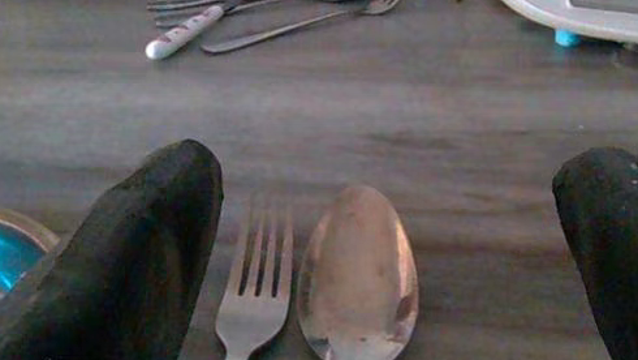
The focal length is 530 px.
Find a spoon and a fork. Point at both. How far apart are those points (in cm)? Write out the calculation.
Spoon: pixel (358, 283), depth ≈ 17.8 cm
Fork: pixel (244, 315), depth ≈ 16.8 cm
Offset in the image plane ≈ 3.7 cm
Depth offset = 17.8 - 16.8 = 1.0 cm
Straight-line distance = √(offset in the image plane² + depth offset²) = √(3.7² + 1.0²) = 3.8 cm
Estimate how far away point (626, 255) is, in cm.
7.4
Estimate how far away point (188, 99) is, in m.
0.286
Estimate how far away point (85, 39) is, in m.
0.346
